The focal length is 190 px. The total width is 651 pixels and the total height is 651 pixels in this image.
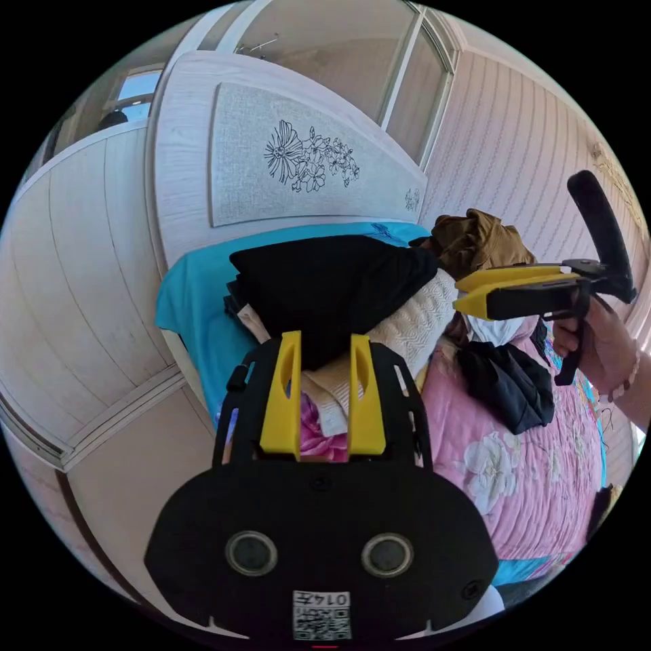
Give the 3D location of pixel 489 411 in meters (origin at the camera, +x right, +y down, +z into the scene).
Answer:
(0.286, 0.139, 0.249)

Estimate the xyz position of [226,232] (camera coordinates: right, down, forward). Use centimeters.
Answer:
(-25.7, -25.4, 40.9)

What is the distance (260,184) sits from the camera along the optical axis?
0.398 metres

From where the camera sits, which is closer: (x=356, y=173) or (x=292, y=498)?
(x=292, y=498)

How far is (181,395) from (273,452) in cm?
107.9

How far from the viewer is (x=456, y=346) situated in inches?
14.91

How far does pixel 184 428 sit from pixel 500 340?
1.255 metres

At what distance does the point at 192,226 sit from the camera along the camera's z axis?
1.084ft

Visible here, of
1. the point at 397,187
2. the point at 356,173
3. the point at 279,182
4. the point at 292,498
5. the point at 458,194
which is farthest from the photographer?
the point at 458,194

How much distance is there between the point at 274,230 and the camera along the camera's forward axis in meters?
0.518

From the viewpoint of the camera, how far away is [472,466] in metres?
0.185

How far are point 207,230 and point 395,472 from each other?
0.527 meters

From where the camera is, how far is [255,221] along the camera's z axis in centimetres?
45.5

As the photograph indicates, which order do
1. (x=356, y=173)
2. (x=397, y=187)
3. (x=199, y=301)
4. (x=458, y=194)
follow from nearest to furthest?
(x=199, y=301)
(x=356, y=173)
(x=397, y=187)
(x=458, y=194)

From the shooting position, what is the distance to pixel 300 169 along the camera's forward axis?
454 mm

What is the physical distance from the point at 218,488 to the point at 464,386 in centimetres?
37.2

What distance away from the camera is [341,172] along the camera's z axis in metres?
0.566

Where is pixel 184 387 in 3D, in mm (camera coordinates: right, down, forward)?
(-759, 287, 819)

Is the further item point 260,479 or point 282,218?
point 282,218

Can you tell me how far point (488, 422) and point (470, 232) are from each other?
37.8 cm

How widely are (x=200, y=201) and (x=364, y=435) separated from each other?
1.674 feet

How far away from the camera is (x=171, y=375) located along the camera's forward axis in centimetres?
79.1

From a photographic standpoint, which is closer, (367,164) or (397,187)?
(367,164)
